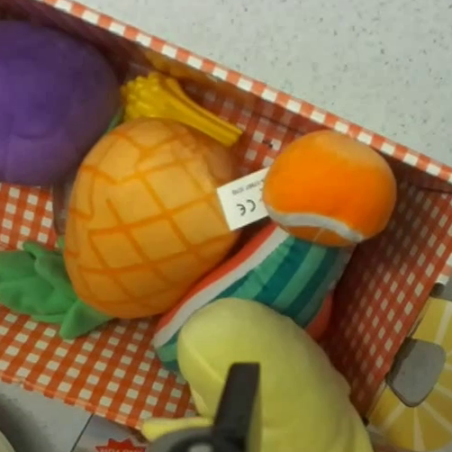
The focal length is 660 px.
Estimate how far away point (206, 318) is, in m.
0.268
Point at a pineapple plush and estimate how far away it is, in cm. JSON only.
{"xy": [146, 221], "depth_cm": 28.3}
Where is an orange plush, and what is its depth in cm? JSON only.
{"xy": [330, 185], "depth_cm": 24.4}
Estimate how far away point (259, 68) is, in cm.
35.5
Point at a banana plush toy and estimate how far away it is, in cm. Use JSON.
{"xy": [303, 410], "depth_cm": 26.8}
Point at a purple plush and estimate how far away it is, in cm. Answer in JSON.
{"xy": [29, 104], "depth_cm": 29.6}
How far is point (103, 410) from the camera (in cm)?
32.6
